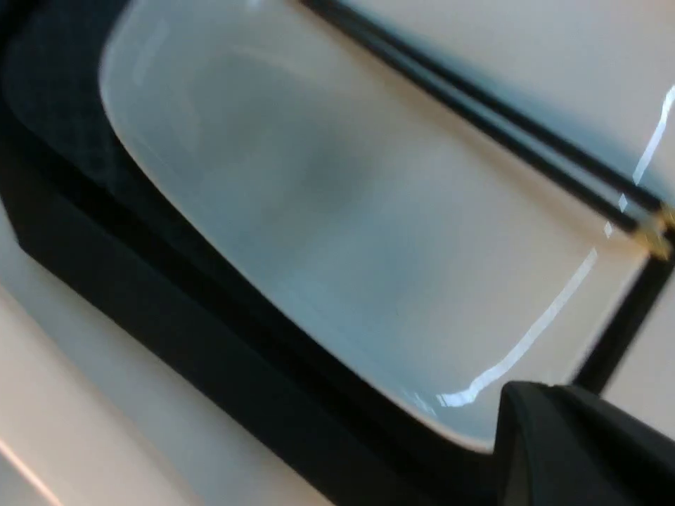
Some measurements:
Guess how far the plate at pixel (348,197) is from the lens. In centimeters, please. 29.0
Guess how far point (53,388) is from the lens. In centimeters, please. 12.9
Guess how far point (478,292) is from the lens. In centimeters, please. 30.4
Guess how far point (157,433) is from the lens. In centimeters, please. 26.5
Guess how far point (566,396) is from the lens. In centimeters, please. 10.9
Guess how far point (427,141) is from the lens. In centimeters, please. 30.1
